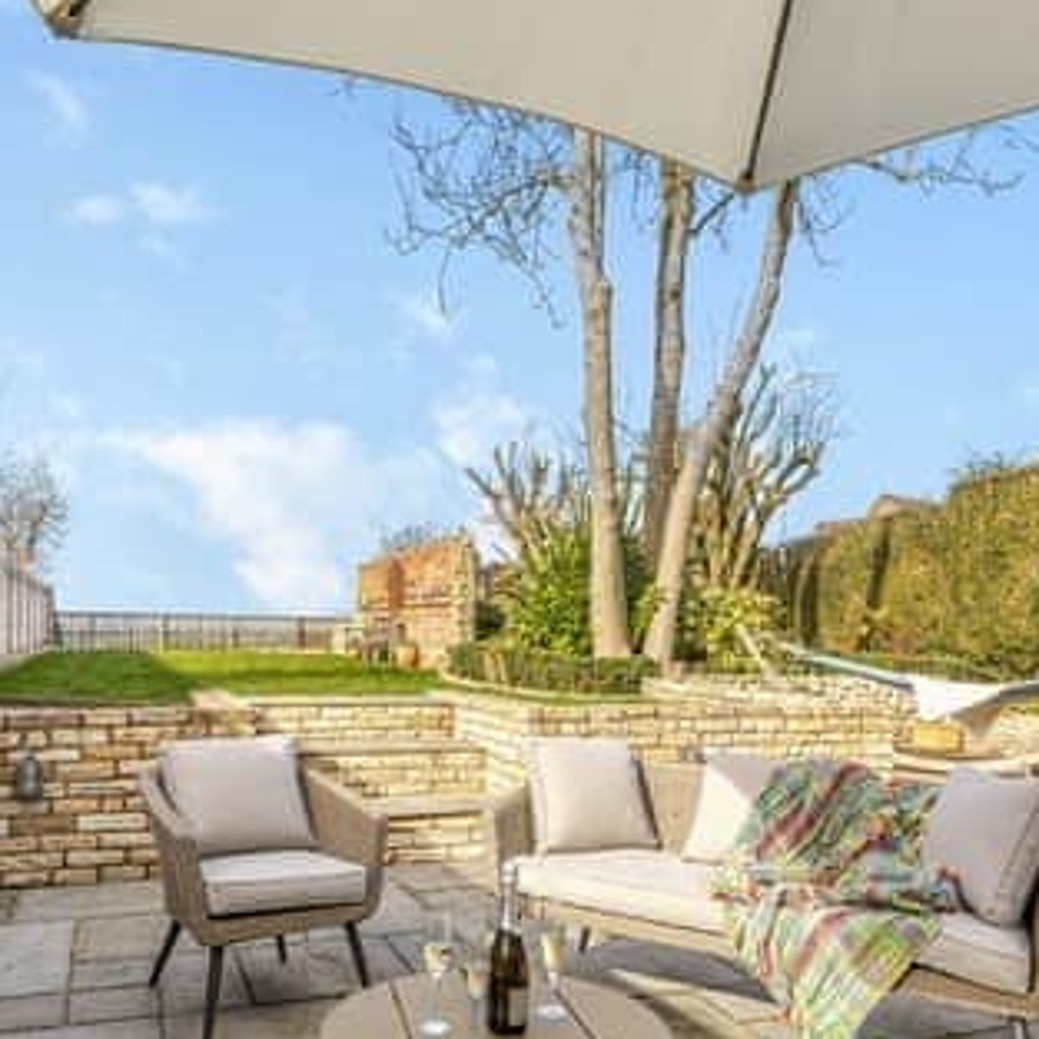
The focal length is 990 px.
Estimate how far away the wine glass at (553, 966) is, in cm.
231.8
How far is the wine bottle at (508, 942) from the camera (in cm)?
221.5
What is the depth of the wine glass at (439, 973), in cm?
227.5
